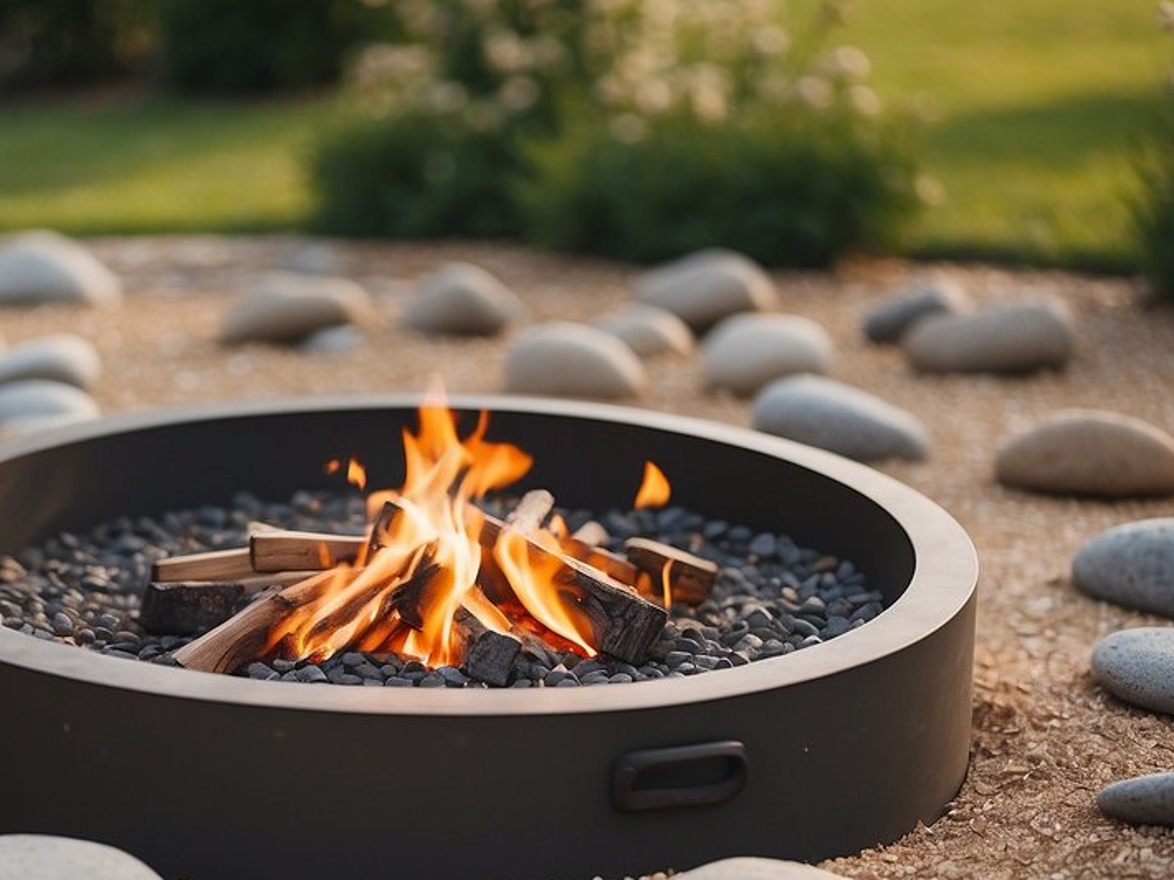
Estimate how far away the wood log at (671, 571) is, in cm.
390.6
